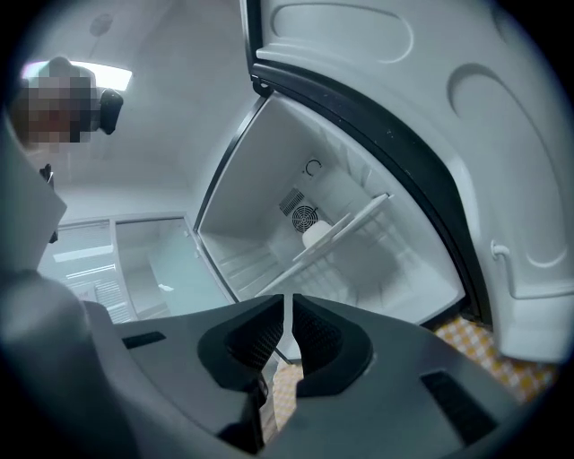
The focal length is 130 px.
| greater camera distance (the spot at (387, 266), the spot at (188, 270)) | spot at (188, 270) |
| deeper of the spot at (264, 264) and the spot at (353, 176) | spot at (264, 264) |
| front-most of the spot at (218, 229), the spot at (271, 203) | spot at (218, 229) |
| distance camera to the spot at (318, 262) (centimetres) | 41.0 |
| measured distance the spot at (188, 270) to the spot at (271, 203) (centimetres) | 148.2 |
